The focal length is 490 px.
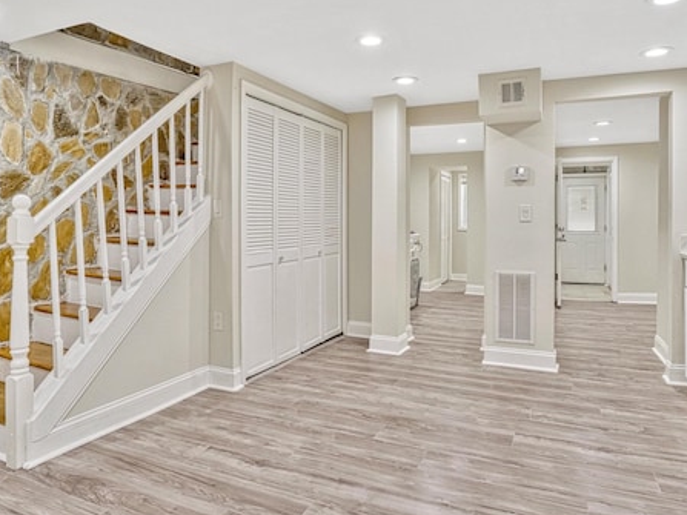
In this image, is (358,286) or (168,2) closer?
(168,2)

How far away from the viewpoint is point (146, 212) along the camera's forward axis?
3755 millimetres

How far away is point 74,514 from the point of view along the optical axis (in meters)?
2.03

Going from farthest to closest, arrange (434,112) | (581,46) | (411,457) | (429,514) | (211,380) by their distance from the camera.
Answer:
1. (434,112)
2. (211,380)
3. (581,46)
4. (411,457)
5. (429,514)

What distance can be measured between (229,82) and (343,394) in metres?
2.30

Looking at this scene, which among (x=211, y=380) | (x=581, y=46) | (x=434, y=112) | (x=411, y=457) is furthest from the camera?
(x=434, y=112)

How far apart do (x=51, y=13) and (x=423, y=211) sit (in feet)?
21.0

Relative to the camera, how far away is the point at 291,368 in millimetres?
3990

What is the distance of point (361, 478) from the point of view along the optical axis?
225 centimetres

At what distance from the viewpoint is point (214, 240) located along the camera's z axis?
3.52 meters

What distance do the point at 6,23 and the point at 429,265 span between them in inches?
266

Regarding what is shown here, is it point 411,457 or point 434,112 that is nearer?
point 411,457

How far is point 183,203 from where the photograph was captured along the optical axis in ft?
11.8

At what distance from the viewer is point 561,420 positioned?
2.85m

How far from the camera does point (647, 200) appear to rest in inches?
261

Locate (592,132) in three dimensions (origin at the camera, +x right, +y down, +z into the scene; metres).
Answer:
(3.13, -1.56, 5.93)

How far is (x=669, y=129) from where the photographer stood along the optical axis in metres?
3.48

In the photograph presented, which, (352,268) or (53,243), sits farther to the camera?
(352,268)

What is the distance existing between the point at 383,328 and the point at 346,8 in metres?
2.73

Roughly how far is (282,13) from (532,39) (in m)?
1.53

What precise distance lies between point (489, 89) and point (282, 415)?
2749mm

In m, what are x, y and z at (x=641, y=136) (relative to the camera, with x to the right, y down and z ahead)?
(3.89, -1.58, 6.14)

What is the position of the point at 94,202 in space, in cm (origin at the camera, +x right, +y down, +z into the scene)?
(-180, -41, 364)
